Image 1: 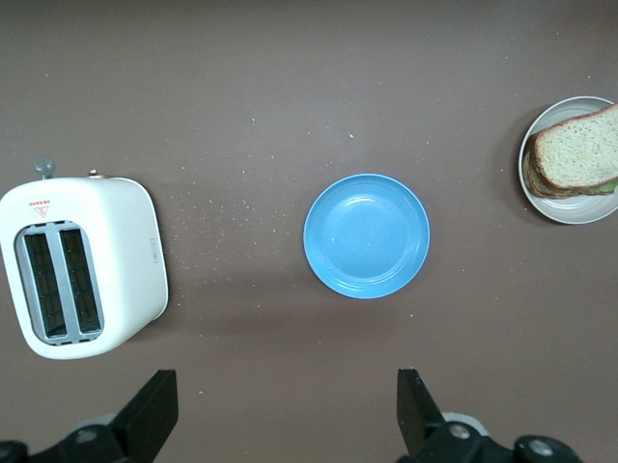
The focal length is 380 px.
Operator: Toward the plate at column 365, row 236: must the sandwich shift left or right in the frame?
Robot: left
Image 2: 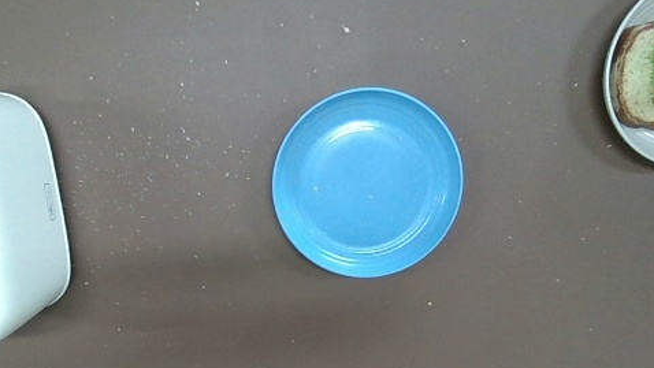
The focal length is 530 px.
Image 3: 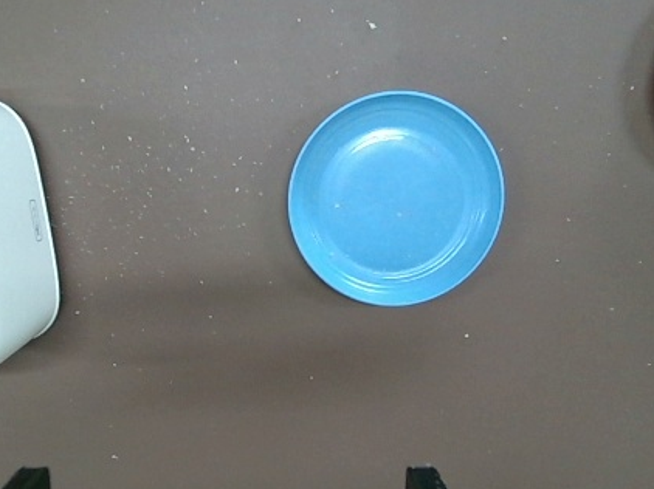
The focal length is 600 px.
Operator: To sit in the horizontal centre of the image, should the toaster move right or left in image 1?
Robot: right
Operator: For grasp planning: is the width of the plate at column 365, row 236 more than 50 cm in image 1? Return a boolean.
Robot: false
